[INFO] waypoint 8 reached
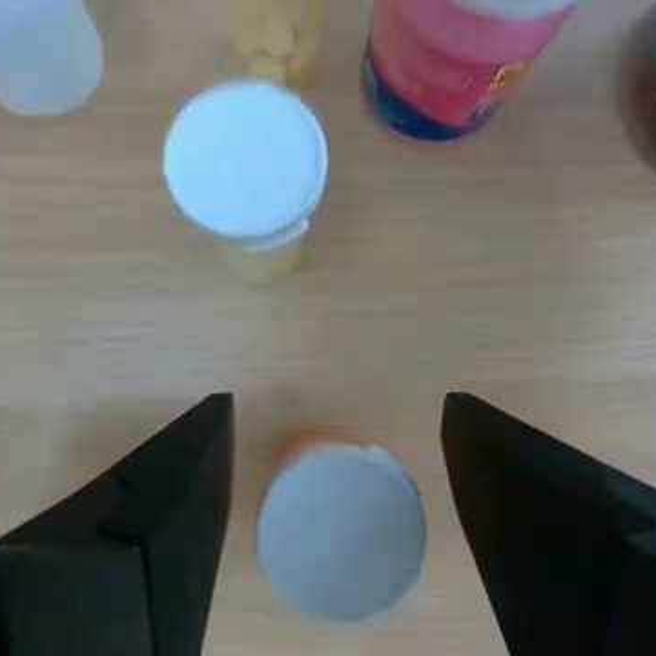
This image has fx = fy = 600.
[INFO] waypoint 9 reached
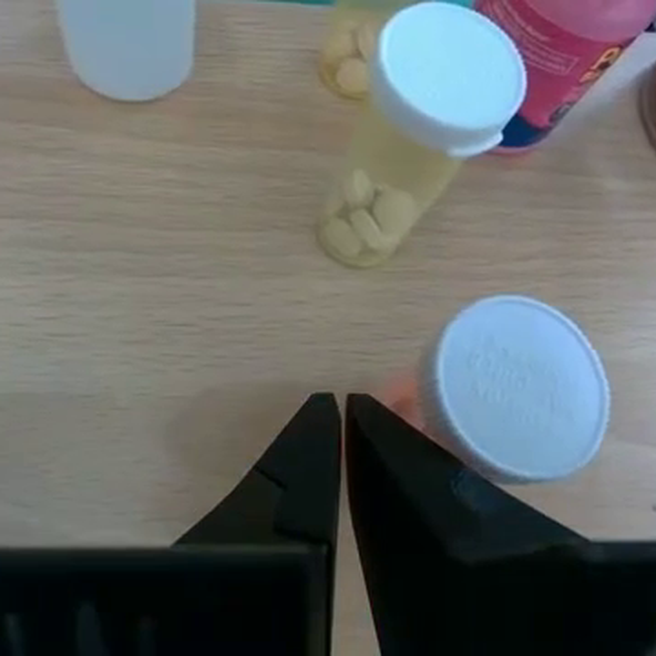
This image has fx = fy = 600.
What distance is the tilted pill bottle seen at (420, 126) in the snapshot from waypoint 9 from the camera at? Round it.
Close to 10 cm.
